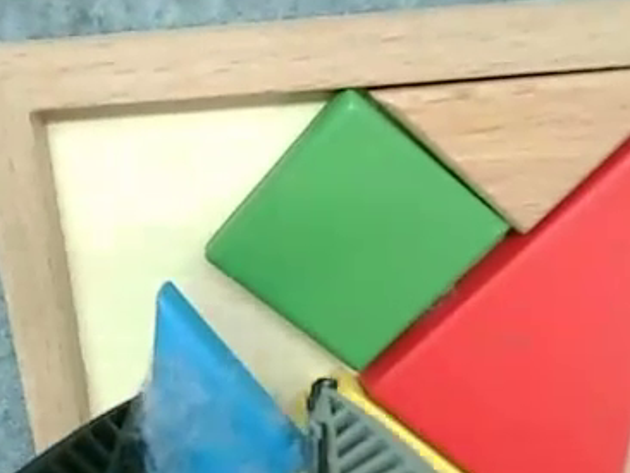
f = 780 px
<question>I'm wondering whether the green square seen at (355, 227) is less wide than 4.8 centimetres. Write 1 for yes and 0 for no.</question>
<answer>1</answer>
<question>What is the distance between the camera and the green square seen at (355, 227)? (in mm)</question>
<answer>I'd estimate 125 millimetres.</answer>
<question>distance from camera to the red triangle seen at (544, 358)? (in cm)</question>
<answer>I'd say 13.4 centimetres.</answer>
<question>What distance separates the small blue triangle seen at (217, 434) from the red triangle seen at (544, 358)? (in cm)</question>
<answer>Somewhere around 6.0 centimetres.</answer>
